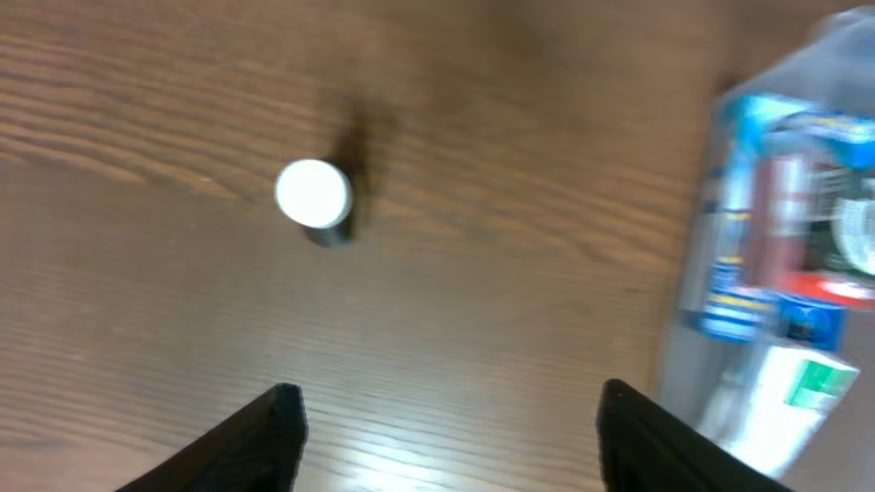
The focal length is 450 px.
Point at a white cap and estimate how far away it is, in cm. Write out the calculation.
Location: (315, 190)
Edges: (299, 223), (328, 164)
Size in pixels = √((328 - 299)² + (223 - 164)²) = 66 px
True size ≈ 2.9 cm
Distance = focal length × true size / size in pixels = 450 × 2.9 / 66 = 19.8 cm
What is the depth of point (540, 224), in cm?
32.1
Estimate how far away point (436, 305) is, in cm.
31.6
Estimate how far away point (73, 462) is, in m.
0.300
